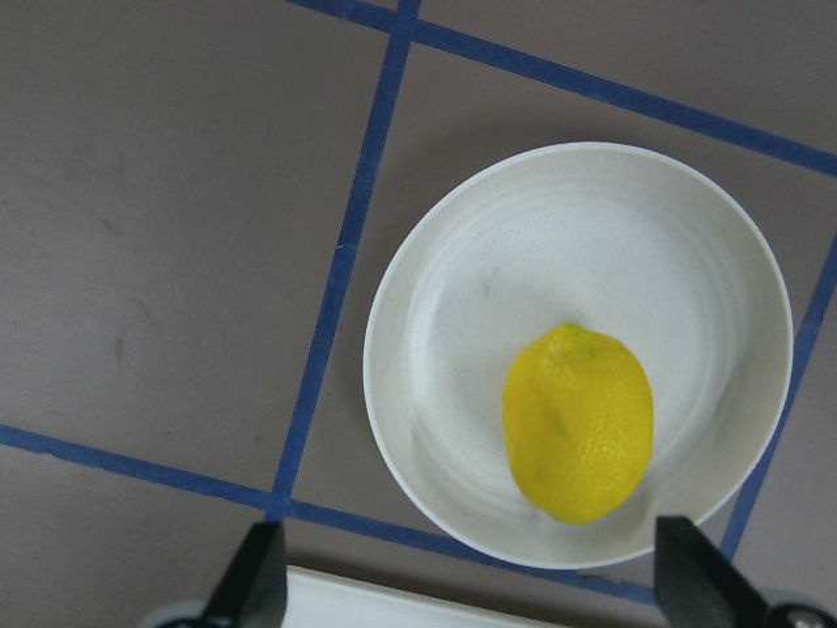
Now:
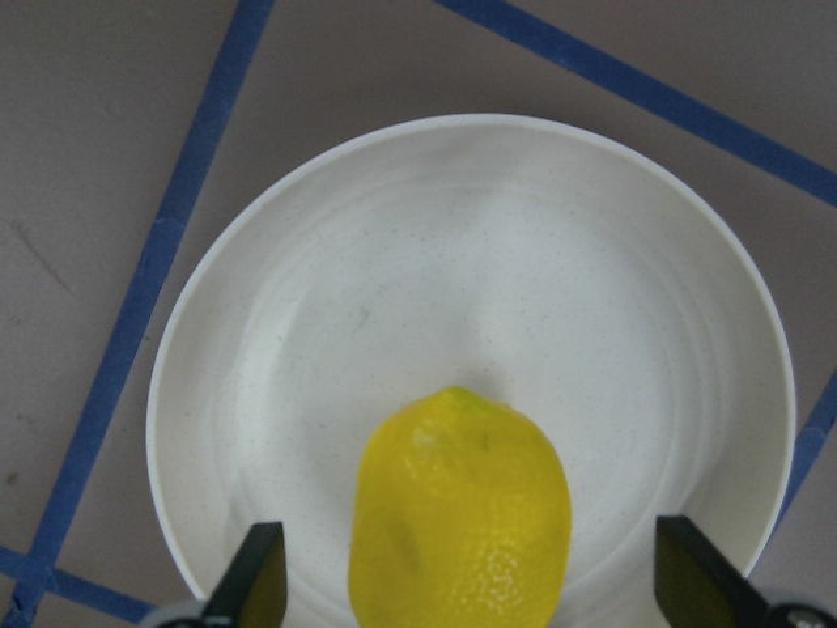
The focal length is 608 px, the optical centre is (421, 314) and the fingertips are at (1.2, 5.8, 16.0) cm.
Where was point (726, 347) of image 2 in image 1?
[738, 276]
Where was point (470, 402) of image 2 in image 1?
[577, 330]
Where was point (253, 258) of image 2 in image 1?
[413, 261]
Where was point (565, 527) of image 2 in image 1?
[649, 402]
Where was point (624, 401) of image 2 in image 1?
[672, 324]
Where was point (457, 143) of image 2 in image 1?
[540, 166]
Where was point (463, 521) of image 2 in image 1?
[588, 400]
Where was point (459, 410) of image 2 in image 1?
[572, 336]
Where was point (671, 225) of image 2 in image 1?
[690, 198]
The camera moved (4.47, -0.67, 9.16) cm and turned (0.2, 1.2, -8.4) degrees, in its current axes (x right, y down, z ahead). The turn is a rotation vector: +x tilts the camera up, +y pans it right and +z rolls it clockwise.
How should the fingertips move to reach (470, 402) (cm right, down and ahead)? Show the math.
Match in image 1: (577, 330)
Lens distortion: small
Without the rotation = (577, 330) rotated by (-0.2, -1.2, 8.4) degrees = (559, 354)
Parallax in x = 559 − 470 = 89 px
Pixels from centre = 559 − 421 = 138 px
Depth = (focal length × move right − pixels from centre × move ahead) ÷ parallax = (608 × 4.47 − 138 × 9.16) ÷ 89 = (2717.76 − 1264.08) ÷ 89 = 1453.68 ÷ 89 = 16.3 cm
Right of the camera = (x − centre x) × depth ÷ focal length = (470 − 421) × 16.3 ÷ 608 = 1.3 cm
Down from the camera = (y − centre y) × depth ÷ focal length = (402 − 314) × 16.3 ÷ 608 = 2.4 cm
From the fingertips = (right, down, depth) − fingertips = (1.3, 2.4, 16.3) − (1.2, 5.8, 16.0) = (0.1, -3.4, 0.3) cm
Would the fingertips close on that exact spot? no
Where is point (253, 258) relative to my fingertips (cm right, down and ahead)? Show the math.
Match in image 1: (413, 261)
Lens distortion: small
Without the rotation = (413, 261) rotated by (-0.2, -1.2, 8.4) degrees = (408, 262)
Parallax in x = 408 − 253 = 155 px
Pixels from centre = 408 − 421 = -13 px
Depth = (focal length × move right − pixels from centre × move ahead) ÷ parallax = (608 × 4.47 − (-13) × 9.16) ÷ 155 = (2717.76 − (-119.08)) ÷ 155 = 2836.84 ÷ 155 = 18.3 cm
Right of the camera = (x − centre x) × depth ÷ focal length = (253 − 421) × 18.3 ÷ 608 = -5.1 cm
Down from the camera = (y − centre y) × depth ÷ focal length = (258 − 314) × 18.3 ÷ 608 = -1.7 cm
From the fingertips = (right, down, depth) − fingertips = (-5.1, -1.7, 18.3) − (1.2, 5.8, 16.0) = (-6.3, -7.5, 2.3) cm
Would the fingertips close on that exact spot? no
